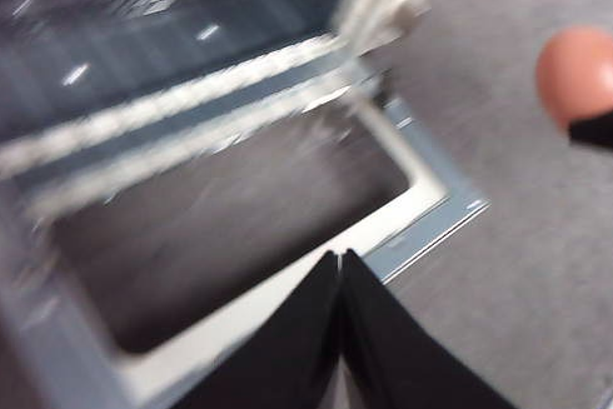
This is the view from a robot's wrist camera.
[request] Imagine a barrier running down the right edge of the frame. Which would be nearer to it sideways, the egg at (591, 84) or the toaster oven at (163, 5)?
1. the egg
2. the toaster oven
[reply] 1
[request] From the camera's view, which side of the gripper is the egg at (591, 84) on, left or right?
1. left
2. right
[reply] 2
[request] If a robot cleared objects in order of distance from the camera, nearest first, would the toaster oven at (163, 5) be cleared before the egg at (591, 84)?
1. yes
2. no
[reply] 2
